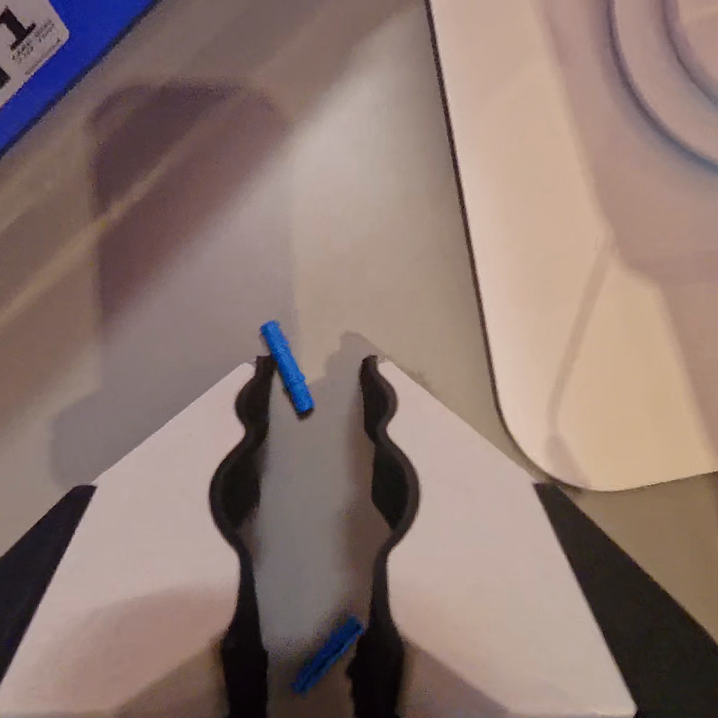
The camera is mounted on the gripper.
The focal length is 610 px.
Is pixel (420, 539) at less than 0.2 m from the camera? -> Yes.
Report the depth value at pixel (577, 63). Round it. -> I'd estimate 0.16 m.
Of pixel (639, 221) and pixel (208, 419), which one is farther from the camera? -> It would be pixel (639, 221).
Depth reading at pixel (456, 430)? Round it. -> Roughly 0.11 m from the viewpoint.
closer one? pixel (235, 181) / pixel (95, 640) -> Looks like pixel (95, 640).
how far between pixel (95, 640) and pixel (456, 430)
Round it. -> My estimate is 0.07 m.
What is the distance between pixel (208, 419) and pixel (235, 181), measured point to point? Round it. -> Best guess: 0.07 m.
